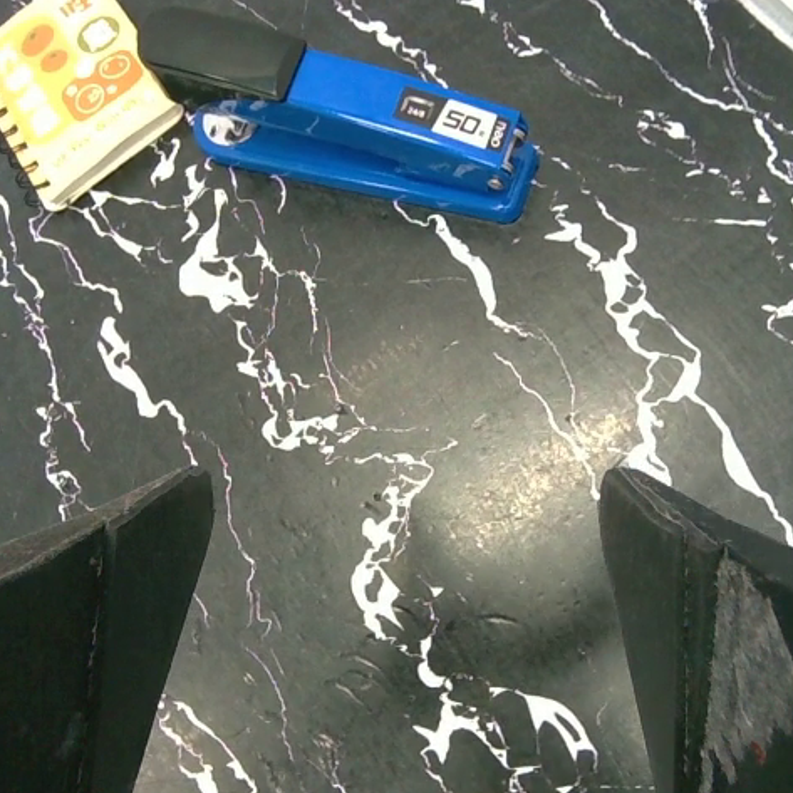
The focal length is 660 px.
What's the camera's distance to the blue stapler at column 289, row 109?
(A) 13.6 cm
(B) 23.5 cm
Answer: (B) 23.5 cm
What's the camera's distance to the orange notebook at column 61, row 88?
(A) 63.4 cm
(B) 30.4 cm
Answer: (B) 30.4 cm
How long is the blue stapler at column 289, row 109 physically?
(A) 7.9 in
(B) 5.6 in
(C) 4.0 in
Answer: (B) 5.6 in
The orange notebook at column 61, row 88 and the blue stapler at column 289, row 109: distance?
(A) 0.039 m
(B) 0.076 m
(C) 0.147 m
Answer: (C) 0.147 m
